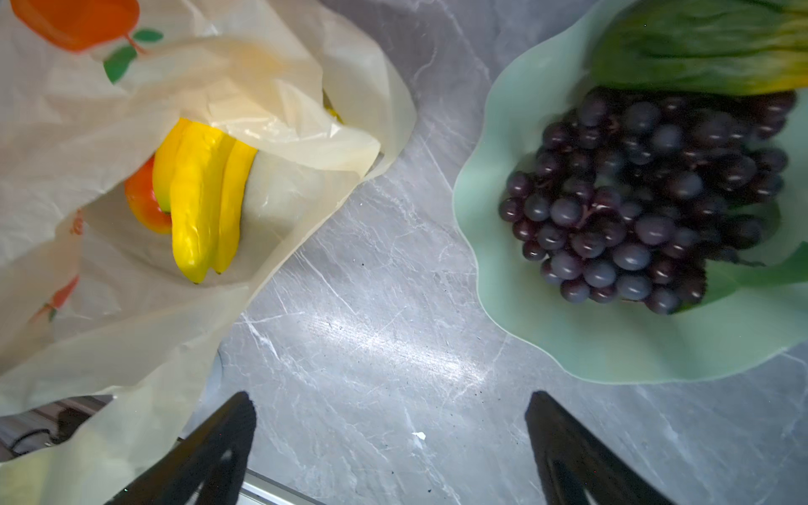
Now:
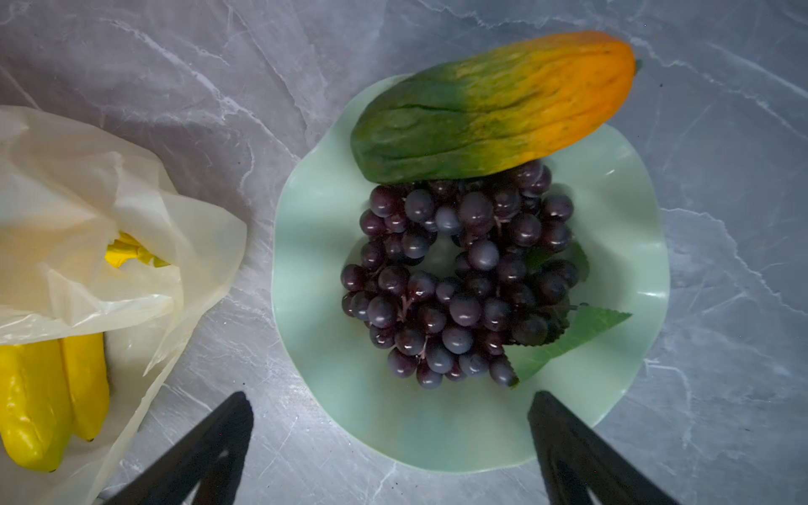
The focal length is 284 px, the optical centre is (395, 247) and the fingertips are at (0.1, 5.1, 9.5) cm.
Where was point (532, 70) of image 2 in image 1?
out of view
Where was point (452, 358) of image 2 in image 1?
[615, 275]
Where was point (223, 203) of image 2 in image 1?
[406, 84]
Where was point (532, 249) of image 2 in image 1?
[731, 194]
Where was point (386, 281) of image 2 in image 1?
[574, 187]
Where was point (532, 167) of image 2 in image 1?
[787, 101]
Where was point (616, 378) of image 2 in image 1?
[777, 338]
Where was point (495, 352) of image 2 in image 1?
[660, 281]
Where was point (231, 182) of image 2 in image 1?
[407, 71]
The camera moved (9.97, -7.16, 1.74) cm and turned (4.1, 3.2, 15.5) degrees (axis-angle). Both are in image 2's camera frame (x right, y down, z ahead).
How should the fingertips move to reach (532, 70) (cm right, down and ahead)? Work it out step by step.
Same point in image 1: out of view, so can't triangulate
Depth by eye ≈ 10.9 cm
Right of the camera ≈ 5.3 cm
Down from the camera ≈ -6.3 cm
Offset = (right, down, depth) − fingertips = (5.3, -6.3, 10.9) − (0.1, 5.1, 9.5) = (5.2, -11.4, 1.4) cm
Is that point where the fingertips would close? no
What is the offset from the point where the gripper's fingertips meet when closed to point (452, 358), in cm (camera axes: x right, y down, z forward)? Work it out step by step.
Same point in image 1: (615, 275)
Lens distortion: small
Without the rotation = (615, 275) rotated by (-4.1, -3.2, -15.5) degrees = (593, 238)
Parallax in x = 593 − 452 = 141 px
Pixels from centre = 593 − 395 = 198 px
Depth = (focal length × move right − pixels from centre × move ahead) ÷ parallax = (284 × 9.97 − 198 × 1.74) ÷ 141 = (2831.48 − 344.52) ÷ 141 = 2486.96 ÷ 141 = 17.6 cm
Right of the camera ≈ 3.5 cm
Down from the camera ≈ 6.5 cm
Offset = (right, down, depth) − fingertips = (3.5, 6.5, 17.6) − (0.1, 5.1, 9.5) = (3.4, 1.4, 8.1) cm
Is that point where the fingertips would close? no
